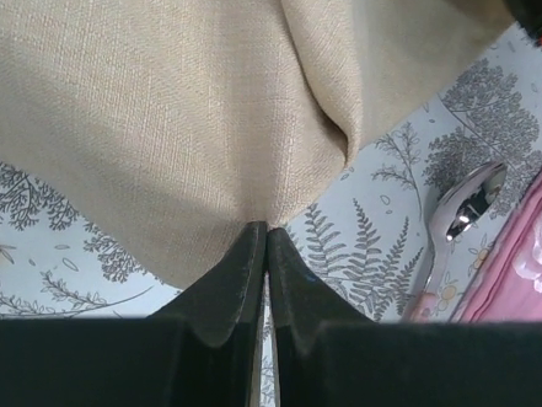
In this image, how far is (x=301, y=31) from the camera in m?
0.17

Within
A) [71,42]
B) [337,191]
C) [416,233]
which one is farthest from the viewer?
[416,233]

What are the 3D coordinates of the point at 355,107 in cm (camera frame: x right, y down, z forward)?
(3.2, -3.6, 18.0)

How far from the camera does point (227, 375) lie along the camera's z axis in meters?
0.05

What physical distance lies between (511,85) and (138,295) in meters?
0.25

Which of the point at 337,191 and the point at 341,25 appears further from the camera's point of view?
the point at 337,191

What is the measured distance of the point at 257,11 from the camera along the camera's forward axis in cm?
17.7

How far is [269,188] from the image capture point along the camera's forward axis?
0.563ft

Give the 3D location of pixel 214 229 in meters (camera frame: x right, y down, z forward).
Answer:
(-0.020, 0.009, 0.176)

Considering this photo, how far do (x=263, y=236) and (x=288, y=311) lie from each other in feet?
0.16

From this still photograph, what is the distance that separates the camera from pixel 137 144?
0.17m

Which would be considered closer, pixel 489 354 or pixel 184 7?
pixel 489 354

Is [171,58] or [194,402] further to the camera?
[171,58]

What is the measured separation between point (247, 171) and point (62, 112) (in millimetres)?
71

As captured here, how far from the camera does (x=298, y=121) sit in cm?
17.5

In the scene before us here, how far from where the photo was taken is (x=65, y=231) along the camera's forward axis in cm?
21.9

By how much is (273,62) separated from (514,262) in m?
0.25

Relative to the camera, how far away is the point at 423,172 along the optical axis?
0.29 metres

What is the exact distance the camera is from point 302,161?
0.18m

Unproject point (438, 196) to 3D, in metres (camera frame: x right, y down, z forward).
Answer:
(0.105, -0.005, 0.304)

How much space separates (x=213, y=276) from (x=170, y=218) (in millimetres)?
83

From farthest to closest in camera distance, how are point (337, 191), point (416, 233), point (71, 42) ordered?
point (416, 233) > point (337, 191) > point (71, 42)

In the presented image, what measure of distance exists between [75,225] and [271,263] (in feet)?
0.46
